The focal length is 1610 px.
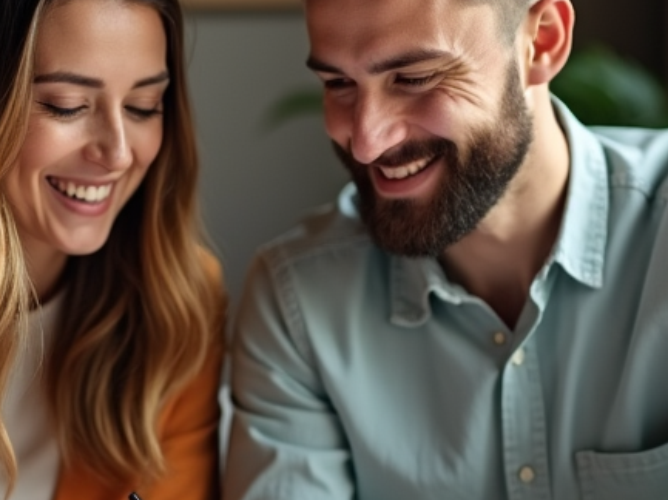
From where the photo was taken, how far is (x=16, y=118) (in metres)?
1.51

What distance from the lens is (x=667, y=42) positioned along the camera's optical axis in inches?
147

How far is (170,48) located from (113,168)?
162 millimetres

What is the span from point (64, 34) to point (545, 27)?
1.57 ft

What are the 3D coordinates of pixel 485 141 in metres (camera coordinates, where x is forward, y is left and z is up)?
(1.55, -0.14, 0.10)

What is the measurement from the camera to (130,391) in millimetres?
1569

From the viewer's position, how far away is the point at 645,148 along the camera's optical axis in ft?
5.54

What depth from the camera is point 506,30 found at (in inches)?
62.2

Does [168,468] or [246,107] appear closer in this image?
[168,468]

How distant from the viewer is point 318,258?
1.65 m

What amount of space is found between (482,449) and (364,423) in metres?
0.12

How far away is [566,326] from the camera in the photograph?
157 centimetres

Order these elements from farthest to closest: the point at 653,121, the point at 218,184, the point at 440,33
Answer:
the point at 218,184 > the point at 653,121 > the point at 440,33

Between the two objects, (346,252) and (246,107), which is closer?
(346,252)

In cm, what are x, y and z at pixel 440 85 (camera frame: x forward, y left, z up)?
(153, -10, 15)

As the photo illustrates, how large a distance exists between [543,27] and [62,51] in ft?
1.58

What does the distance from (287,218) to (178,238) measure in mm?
2088

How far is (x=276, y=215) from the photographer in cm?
374

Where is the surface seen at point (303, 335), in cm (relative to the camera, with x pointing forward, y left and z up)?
(161, 3, -9)

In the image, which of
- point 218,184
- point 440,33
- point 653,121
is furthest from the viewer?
point 218,184

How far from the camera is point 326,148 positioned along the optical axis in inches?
147

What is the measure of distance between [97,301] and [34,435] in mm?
153

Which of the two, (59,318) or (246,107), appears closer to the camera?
(59,318)
